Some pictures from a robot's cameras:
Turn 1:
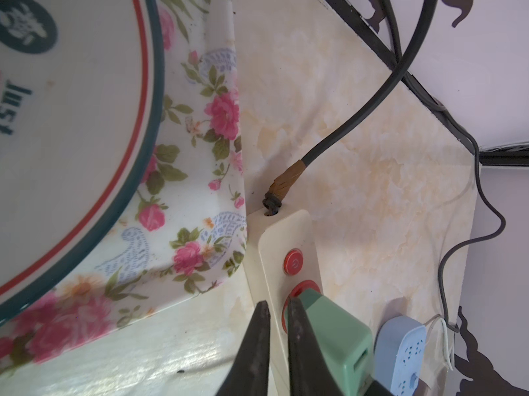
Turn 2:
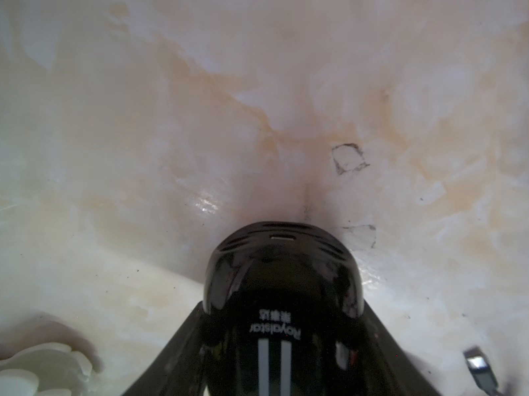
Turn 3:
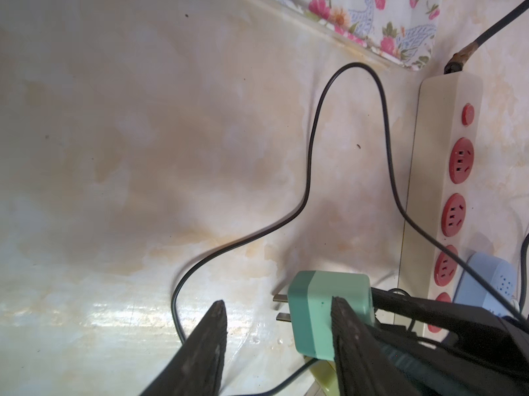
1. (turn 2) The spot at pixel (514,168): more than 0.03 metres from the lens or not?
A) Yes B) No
A) Yes
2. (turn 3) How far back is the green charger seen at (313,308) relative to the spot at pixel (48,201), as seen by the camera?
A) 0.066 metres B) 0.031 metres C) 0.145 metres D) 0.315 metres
B) 0.031 metres
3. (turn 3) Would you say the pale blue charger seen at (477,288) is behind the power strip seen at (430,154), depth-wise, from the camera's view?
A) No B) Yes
B) Yes
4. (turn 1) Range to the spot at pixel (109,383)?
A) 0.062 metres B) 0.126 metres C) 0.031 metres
B) 0.126 metres
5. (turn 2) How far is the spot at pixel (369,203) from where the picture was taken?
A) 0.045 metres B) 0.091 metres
B) 0.091 metres
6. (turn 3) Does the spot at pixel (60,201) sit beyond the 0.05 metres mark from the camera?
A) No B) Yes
B) Yes
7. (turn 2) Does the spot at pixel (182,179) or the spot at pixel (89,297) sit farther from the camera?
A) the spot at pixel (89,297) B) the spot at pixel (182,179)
A) the spot at pixel (89,297)
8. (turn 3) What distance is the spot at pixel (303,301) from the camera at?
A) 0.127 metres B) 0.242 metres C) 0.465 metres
A) 0.127 metres
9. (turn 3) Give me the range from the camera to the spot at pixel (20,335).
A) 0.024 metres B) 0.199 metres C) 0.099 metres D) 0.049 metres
C) 0.099 metres
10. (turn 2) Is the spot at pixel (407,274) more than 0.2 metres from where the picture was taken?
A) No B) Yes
A) No
